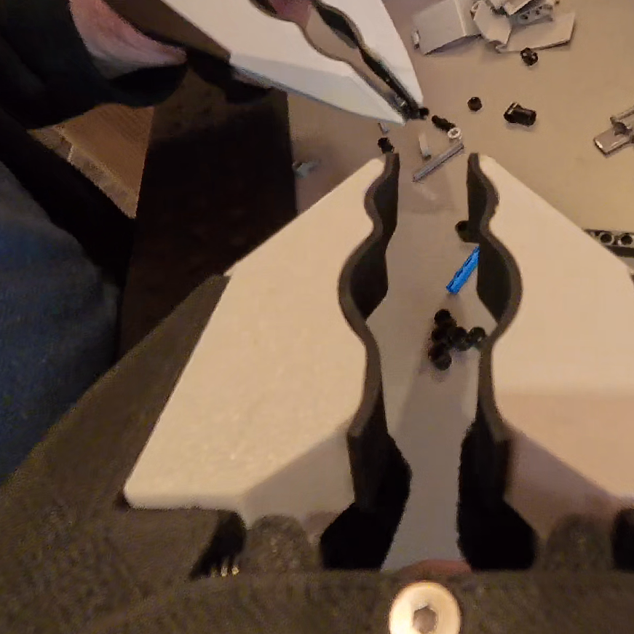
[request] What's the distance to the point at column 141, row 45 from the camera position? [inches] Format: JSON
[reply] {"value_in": 11.3}
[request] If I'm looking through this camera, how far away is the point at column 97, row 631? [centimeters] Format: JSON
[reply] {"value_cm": 5.9}
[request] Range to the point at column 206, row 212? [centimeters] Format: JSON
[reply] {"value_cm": 33.5}
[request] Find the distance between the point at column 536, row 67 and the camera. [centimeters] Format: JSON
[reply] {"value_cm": 28.9}
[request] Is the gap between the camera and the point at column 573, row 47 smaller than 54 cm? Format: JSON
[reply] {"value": true}
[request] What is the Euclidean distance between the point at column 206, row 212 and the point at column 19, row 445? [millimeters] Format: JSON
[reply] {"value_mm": 141}
